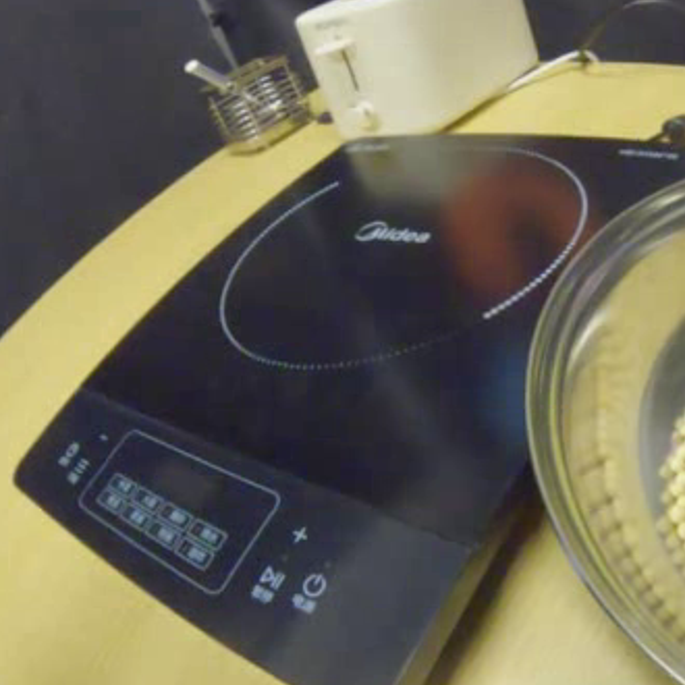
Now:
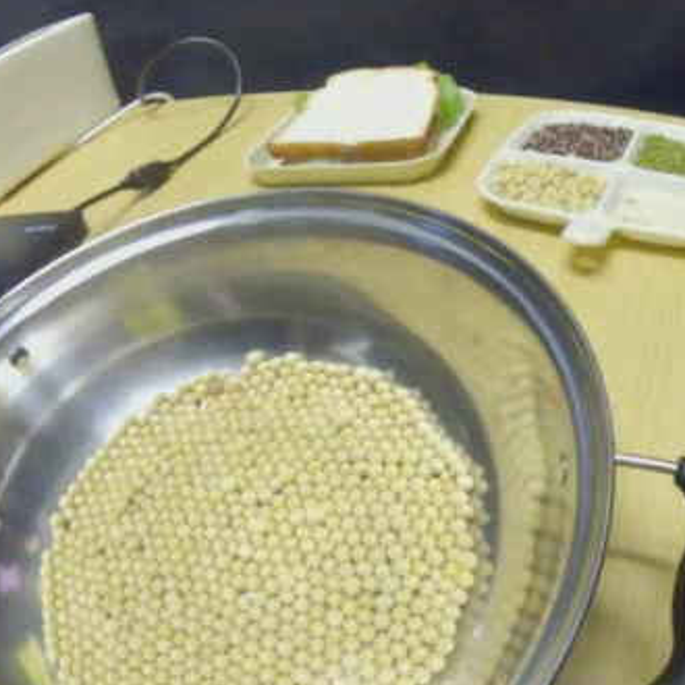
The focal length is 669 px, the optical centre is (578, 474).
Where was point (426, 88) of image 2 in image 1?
out of view
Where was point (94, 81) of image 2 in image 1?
[519, 27]
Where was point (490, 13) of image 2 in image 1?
out of view
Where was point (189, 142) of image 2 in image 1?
out of view
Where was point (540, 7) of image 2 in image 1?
out of view
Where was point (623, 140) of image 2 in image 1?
out of view
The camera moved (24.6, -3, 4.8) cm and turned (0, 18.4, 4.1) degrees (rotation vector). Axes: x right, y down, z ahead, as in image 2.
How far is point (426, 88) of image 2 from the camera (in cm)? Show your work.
Match in image 1: out of view, so can't triangulate
Estimated depth ≈ 40.5 cm
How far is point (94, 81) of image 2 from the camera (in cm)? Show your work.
Match in image 1: (519, 27)
Lens distortion: too large to triangulate
Estimated depth ≈ 43.0 cm
